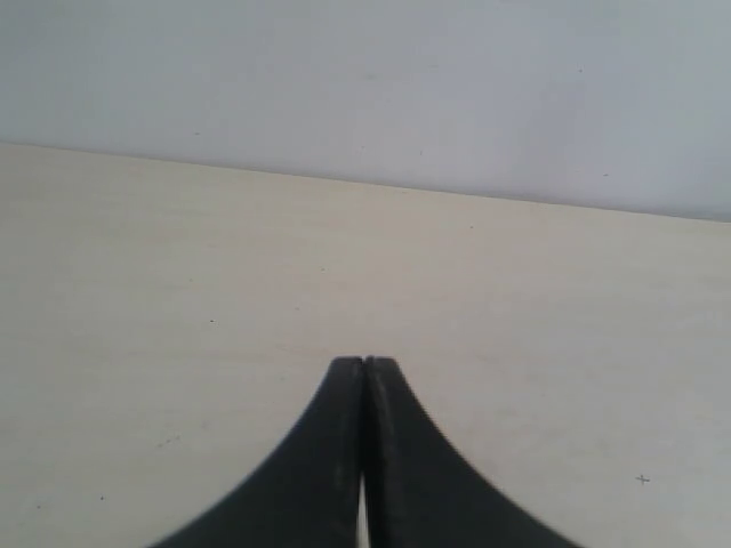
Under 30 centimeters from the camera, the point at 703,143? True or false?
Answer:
False.
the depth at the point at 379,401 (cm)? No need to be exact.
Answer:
10 centimeters.
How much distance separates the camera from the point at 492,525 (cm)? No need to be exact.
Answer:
6 centimeters.
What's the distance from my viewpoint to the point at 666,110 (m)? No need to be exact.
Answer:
0.67 meters.
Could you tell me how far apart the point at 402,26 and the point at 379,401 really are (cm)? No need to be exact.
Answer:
53 centimeters.
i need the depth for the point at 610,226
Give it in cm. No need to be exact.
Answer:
70 centimeters.
